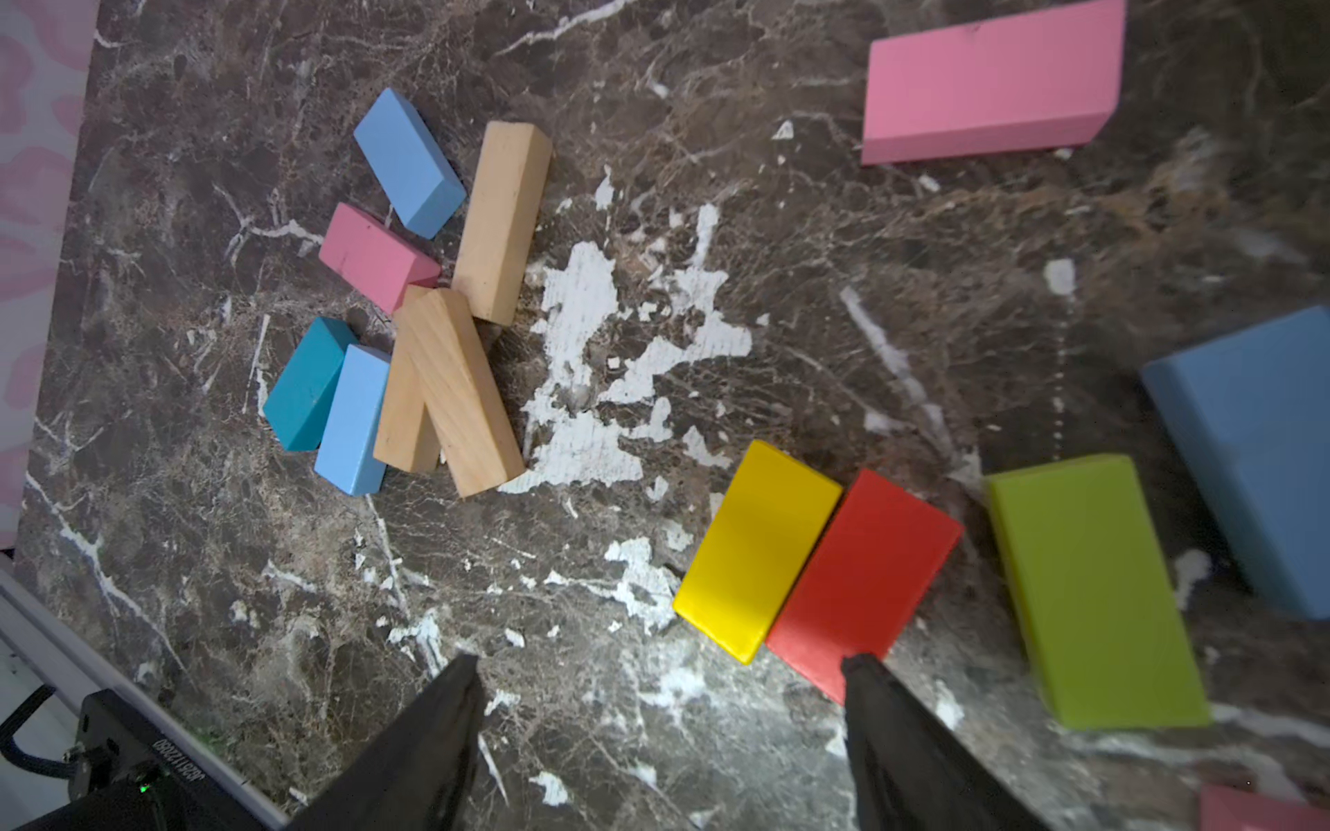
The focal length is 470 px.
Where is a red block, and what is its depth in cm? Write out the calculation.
Position in the image: (889, 538)
Edge pixels: (805, 676), (914, 497)
Size in the image = sqrt((914 - 805)**2 + (676 - 497)**2) = 210 px
Real size ~ 5.9 cm
Distance from the camera = focal length * real size / size in the image = 470 * 5.9 / 210 = 13.2 cm
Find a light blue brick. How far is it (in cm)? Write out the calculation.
Position in the image: (427, 194)
Edge pixels: (372, 105), (444, 223)
Size in the image = sqrt((444 - 372)**2 + (223 - 105)**2) = 138 px
Real size ~ 6.4 cm
Distance from the camera = focal length * real size / size in the image = 470 * 6.4 / 138 = 21.8 cm
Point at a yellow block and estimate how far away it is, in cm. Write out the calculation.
Position in the image: (778, 506)
Edge pixels: (708, 636), (799, 462)
Size in the image = sqrt((799 - 708)**2 + (636 - 462)**2) = 196 px
Real size ~ 6.0 cm
Distance from the camera = focal length * real size / size in the image = 470 * 6.0 / 196 = 14.4 cm
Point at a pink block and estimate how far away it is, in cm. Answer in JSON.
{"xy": [999, 84], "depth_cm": 12.9}
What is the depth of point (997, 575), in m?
0.136
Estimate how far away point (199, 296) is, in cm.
29.3
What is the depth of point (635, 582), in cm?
17.8
